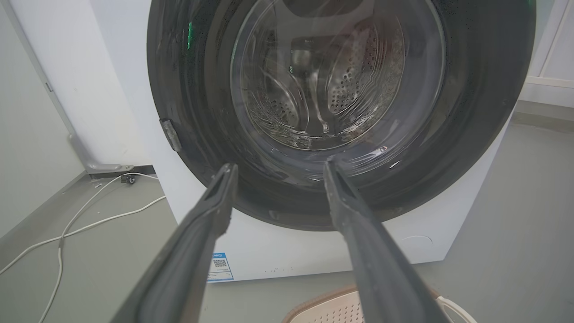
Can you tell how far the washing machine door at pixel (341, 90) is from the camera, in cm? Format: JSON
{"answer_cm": 37.4}
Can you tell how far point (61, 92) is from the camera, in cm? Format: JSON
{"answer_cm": 86.0}
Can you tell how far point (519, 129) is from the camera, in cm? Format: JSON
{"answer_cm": 115.5}
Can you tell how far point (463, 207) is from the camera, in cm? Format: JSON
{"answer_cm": 44.8}
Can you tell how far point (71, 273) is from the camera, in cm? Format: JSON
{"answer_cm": 62.9}
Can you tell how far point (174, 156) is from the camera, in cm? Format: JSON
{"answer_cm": 35.4}
